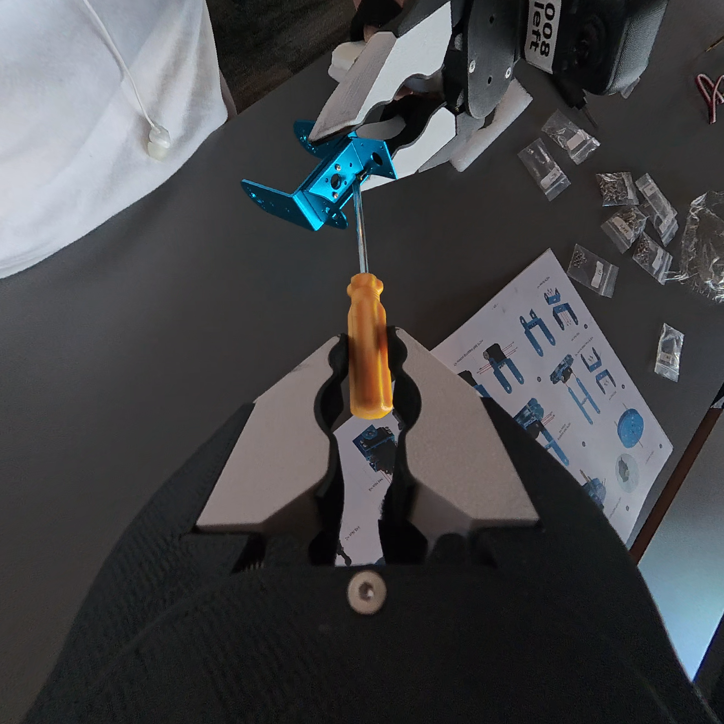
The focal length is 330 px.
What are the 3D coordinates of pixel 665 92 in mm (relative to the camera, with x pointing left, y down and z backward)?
(-389, -345, -410)

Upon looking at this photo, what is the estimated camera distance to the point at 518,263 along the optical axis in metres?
0.337

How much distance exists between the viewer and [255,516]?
66 millimetres

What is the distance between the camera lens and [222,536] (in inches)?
2.47

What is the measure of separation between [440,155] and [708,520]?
1.739 feet

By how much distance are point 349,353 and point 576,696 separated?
0.115 metres

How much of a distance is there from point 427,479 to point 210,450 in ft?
0.171

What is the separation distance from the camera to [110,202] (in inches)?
8.87

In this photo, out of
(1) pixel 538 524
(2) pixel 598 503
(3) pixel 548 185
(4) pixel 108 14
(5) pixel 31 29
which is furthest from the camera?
(3) pixel 548 185

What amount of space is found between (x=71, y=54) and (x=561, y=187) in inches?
16.14

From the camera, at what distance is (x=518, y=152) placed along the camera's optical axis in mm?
345

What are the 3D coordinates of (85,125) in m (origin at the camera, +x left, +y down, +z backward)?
(0.155, -0.133, -0.190)

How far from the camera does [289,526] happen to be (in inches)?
2.62

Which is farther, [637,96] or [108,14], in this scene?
[637,96]

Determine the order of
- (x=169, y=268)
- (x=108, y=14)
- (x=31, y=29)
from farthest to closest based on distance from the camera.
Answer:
(x=169, y=268)
(x=108, y=14)
(x=31, y=29)

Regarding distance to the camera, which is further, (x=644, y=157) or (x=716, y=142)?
(x=716, y=142)

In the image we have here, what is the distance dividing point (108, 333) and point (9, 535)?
142mm

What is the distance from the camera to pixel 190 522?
65 millimetres

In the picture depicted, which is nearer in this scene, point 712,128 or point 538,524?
point 538,524

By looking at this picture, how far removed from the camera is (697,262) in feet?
1.325

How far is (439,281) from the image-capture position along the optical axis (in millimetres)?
312

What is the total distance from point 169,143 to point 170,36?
57mm

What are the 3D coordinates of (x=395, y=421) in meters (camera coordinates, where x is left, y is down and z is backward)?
(-0.030, 0.053, -0.290)
